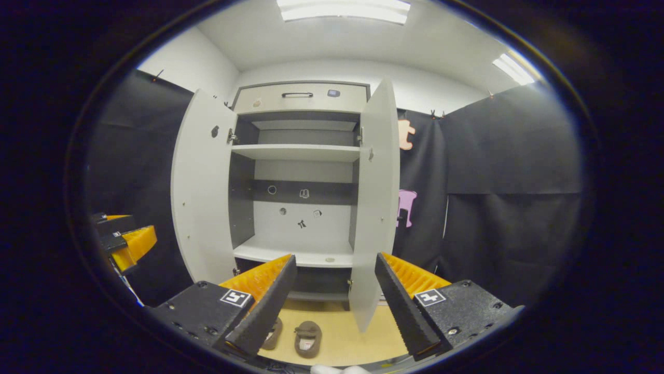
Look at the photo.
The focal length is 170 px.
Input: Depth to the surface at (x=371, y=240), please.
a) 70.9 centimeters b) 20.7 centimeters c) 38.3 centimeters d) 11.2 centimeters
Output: c
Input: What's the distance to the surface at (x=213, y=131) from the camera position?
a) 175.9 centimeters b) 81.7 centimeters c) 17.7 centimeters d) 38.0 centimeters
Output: d
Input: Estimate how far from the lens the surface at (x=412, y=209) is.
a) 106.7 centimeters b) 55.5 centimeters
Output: a
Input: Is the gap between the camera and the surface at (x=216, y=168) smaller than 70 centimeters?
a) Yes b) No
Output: a
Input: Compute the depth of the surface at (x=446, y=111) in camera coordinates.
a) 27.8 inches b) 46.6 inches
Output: b
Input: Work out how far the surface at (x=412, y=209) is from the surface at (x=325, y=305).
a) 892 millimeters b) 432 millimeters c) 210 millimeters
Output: a
